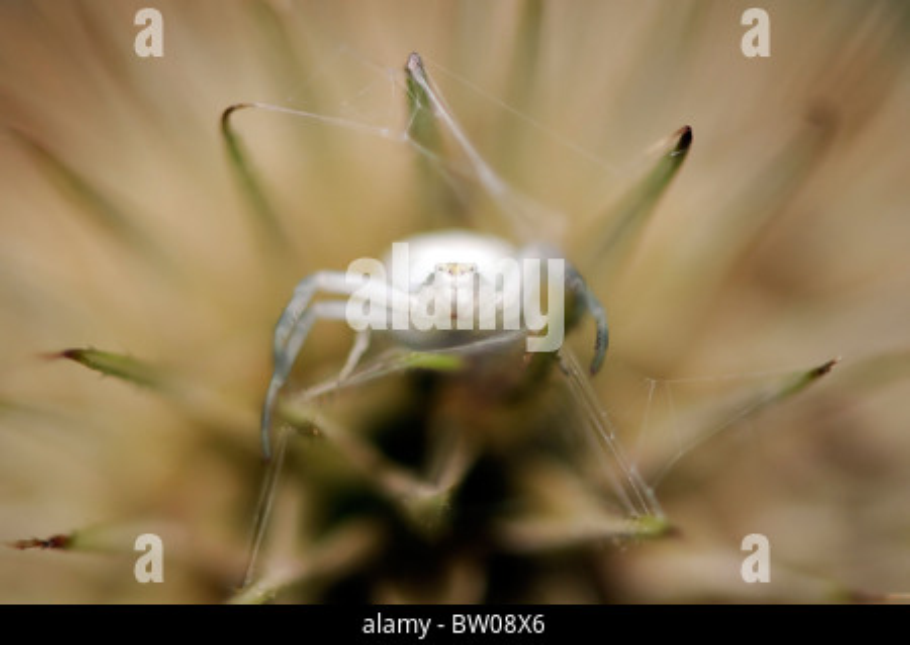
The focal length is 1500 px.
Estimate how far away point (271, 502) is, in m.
0.075
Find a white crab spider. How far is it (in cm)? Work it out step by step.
Location: (423, 275)
Endpoints: (278, 336), (577, 271)
Span in pixels = √((577 - 278)² + (336 - 271)²) = 306 px
Physical span ≈ 1.5 cm
Distance = focal length × physical span / span in pixels = 1500 × 1.5 / 306 = 7.4 cm
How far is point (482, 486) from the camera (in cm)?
7.6
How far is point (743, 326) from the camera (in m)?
0.081
